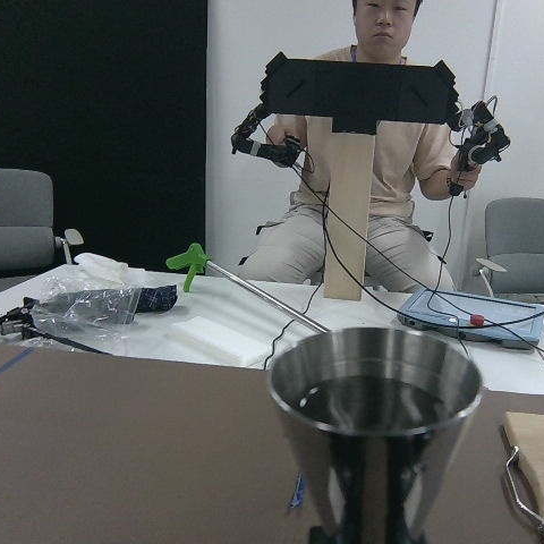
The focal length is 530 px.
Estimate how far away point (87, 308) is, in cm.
97.7
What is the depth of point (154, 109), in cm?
234.2
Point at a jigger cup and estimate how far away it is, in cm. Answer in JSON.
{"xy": [376, 435], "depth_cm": 18.3}
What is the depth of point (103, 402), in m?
0.594
